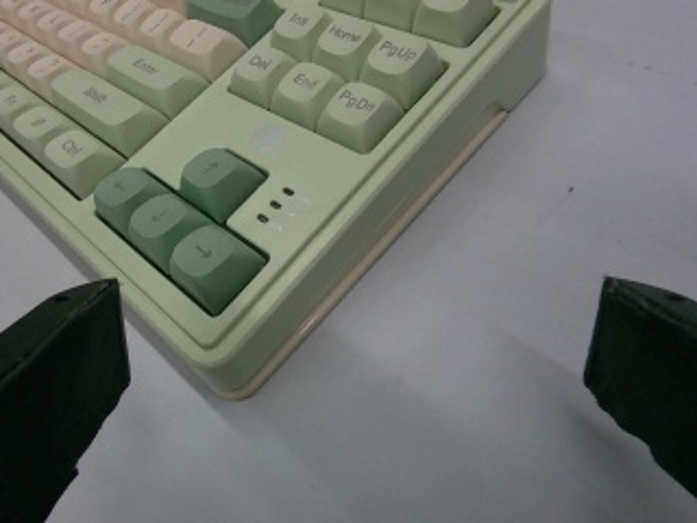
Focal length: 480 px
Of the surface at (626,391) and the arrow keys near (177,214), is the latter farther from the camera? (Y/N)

Y.

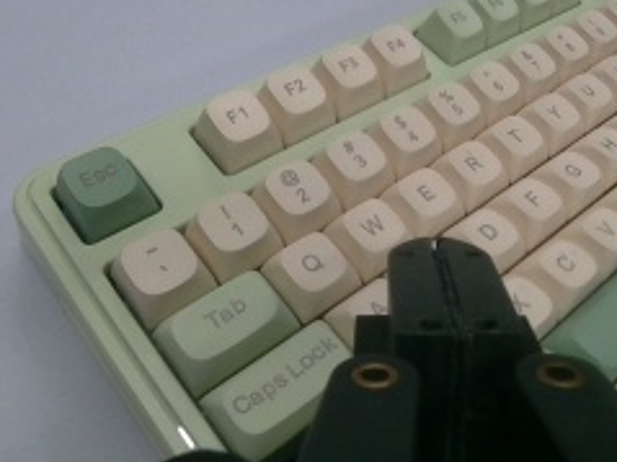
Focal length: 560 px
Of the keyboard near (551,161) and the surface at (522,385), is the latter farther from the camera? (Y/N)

N.

